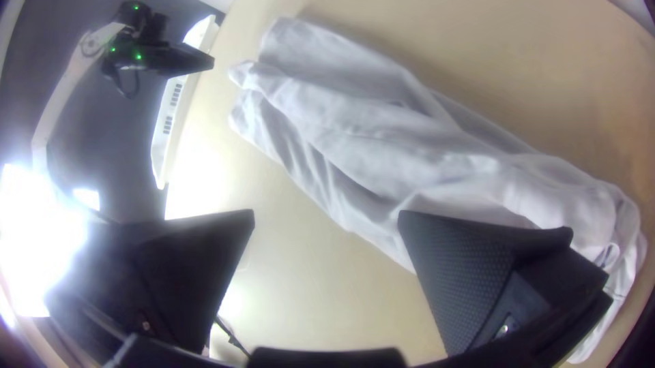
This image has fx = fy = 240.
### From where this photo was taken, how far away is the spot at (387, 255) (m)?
~0.218 m

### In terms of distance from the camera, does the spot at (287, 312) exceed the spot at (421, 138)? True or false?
True

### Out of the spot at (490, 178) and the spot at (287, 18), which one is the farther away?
The spot at (287, 18)

